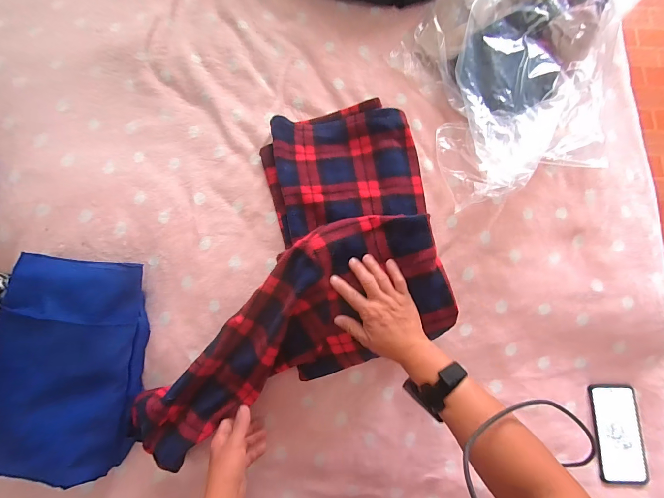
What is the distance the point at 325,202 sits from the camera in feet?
1.817

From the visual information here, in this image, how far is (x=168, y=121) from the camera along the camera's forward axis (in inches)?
24.12

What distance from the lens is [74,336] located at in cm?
48.1

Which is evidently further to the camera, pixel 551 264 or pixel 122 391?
pixel 551 264

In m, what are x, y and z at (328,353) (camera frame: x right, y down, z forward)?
(-0.006, 0.168, 0.499)

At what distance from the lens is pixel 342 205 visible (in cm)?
55.7

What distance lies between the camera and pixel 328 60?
638 millimetres

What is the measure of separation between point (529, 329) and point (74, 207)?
868 millimetres

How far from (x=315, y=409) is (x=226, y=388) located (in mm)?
167

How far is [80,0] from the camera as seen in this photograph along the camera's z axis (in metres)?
0.621

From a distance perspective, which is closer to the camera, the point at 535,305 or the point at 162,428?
the point at 162,428

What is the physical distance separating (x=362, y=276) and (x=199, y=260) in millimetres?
310

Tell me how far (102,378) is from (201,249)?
0.834 ft

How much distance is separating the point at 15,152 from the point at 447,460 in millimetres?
983

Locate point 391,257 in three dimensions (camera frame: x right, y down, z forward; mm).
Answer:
(92, 14, 483)

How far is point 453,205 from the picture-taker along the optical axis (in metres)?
0.586

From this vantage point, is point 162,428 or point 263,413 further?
point 263,413

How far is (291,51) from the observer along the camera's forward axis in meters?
0.635

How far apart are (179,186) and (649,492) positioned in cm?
100.8

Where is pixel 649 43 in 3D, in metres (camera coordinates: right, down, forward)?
(1.349, -0.874, 1.314)

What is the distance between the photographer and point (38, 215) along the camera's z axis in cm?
55.8
